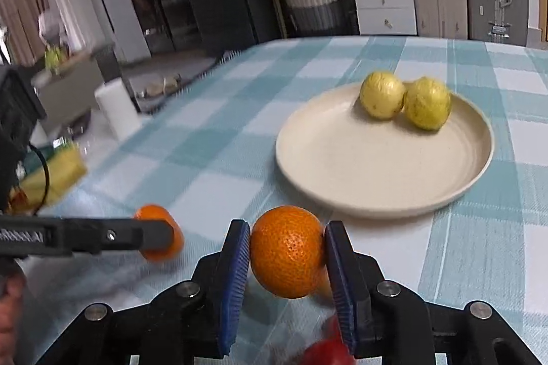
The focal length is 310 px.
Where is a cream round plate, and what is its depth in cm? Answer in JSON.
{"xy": [366, 167], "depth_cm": 26.4}
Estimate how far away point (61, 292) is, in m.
0.21
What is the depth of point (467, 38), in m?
1.41
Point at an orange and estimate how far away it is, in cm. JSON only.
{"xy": [287, 256], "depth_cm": 11.4}
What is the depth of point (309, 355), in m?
0.13
